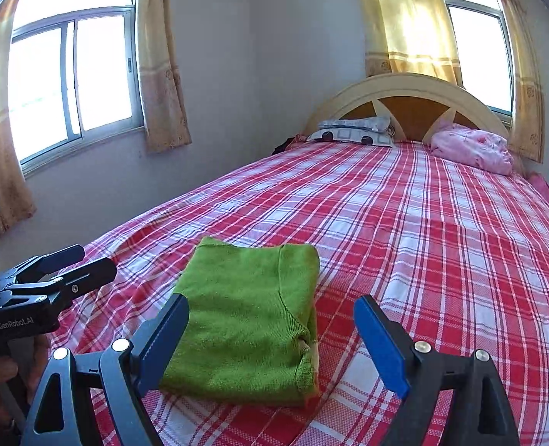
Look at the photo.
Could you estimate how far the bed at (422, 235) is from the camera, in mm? 438
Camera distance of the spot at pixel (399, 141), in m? 1.469
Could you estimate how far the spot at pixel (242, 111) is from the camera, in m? 1.938
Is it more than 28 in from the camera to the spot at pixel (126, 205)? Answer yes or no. yes
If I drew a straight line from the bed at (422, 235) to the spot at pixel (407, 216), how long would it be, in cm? 9.1
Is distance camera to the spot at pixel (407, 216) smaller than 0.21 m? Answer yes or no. no
